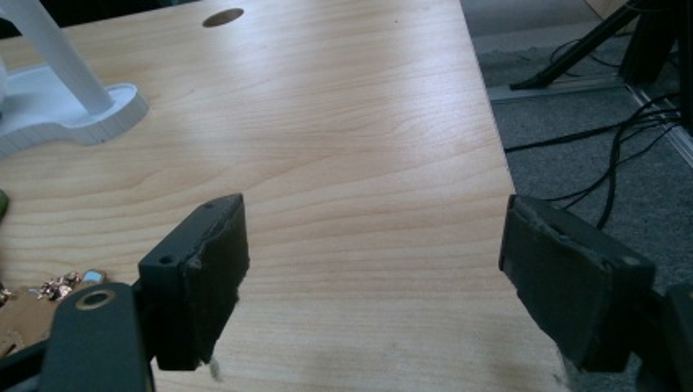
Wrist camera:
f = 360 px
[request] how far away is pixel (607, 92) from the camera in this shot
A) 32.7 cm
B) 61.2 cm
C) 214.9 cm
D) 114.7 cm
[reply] D) 114.7 cm
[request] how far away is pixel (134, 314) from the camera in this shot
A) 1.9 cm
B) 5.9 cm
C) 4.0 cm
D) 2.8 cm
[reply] B) 5.9 cm
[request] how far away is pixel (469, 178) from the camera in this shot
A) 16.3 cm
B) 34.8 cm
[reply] A) 16.3 cm
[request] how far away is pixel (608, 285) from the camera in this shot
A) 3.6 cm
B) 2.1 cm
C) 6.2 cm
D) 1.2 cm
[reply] C) 6.2 cm
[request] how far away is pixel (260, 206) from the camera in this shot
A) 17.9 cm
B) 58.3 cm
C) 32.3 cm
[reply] A) 17.9 cm
